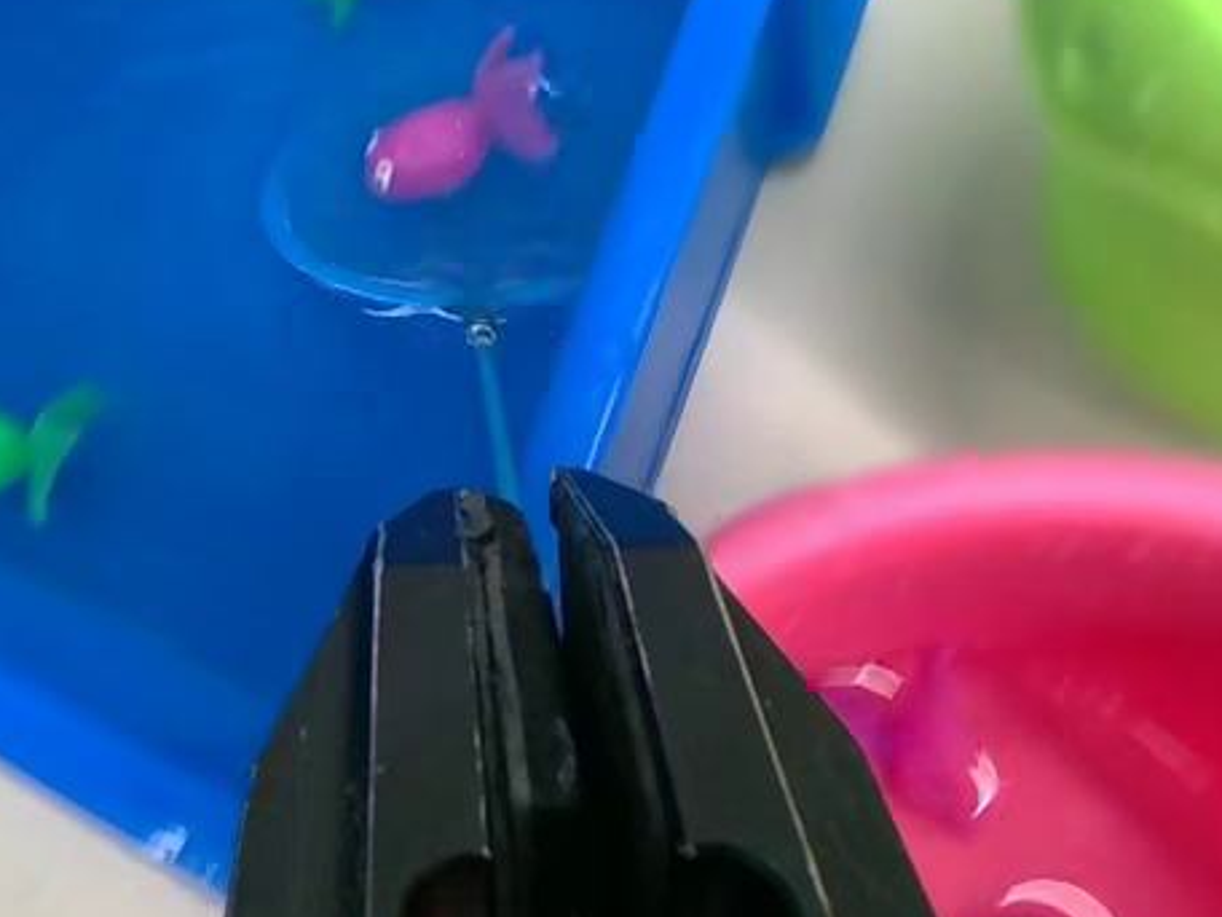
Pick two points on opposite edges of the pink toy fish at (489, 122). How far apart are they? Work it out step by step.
Real size ≈ 3.6 cm
Opposite edges: (393, 200), (542, 81)
Size in pixels = √((542 - 393)² + (200 - 81)²) = 191 px
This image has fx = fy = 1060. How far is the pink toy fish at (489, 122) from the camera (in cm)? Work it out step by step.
Distance from the camera = focal length × real size / size in pixels = 1060 × 3.6 / 191 = 20.0 cm
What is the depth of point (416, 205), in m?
0.200
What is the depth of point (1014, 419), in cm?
18.2
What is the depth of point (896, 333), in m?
0.192
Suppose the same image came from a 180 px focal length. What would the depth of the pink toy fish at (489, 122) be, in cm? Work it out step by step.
Distance from the camera = focal length × real size / size in pixels = 180 × 3.6 / 191 = 3.4 cm
